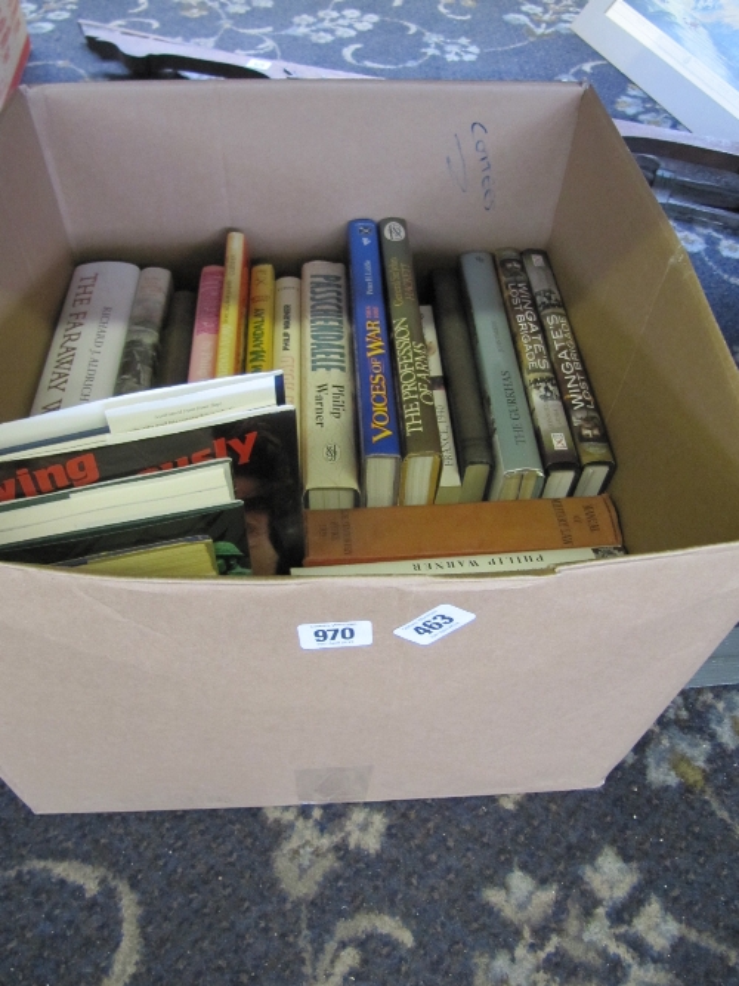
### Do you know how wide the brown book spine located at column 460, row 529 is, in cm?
About 3.3 centimetres across.

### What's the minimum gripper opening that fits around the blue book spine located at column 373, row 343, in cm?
2.5 centimetres or so.

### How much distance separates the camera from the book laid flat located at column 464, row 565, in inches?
It's about 29.9 inches away.

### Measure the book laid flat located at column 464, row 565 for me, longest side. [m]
I'd guess 0.229 metres.

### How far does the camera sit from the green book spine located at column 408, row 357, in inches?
The camera is 32.4 inches from the green book spine located at column 408, row 357.

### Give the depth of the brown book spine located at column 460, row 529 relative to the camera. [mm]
About 780 millimetres from the camera.

